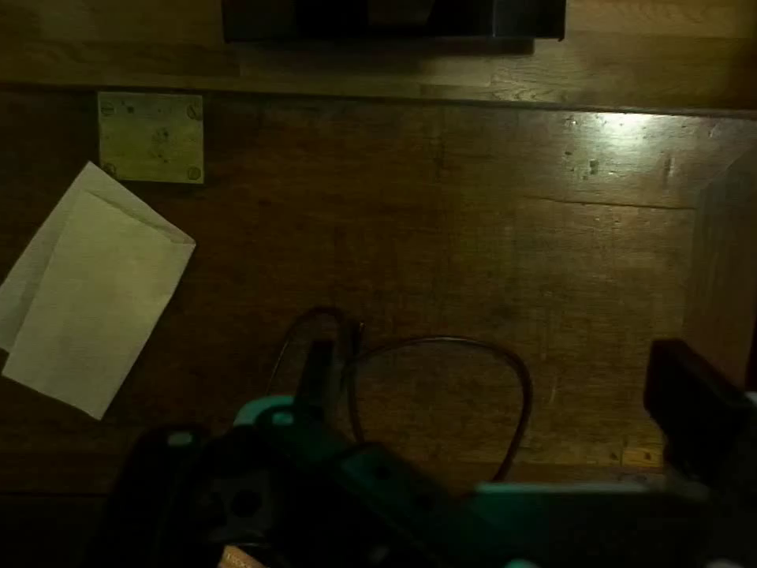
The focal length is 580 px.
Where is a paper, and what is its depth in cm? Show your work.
Pixel: (74, 308)
Endpoints: (23, 252), (147, 338)
Span in the image = √((147 − 23)² + (338 − 252)²) = 151 px
True span ≈ 11.6 cm
Depth = focal length × true span / span in the image = 580 × 11.6 / 151 = 44.6 cm
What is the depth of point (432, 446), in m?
0.493
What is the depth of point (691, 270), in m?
0.463
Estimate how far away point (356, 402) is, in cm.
48.4
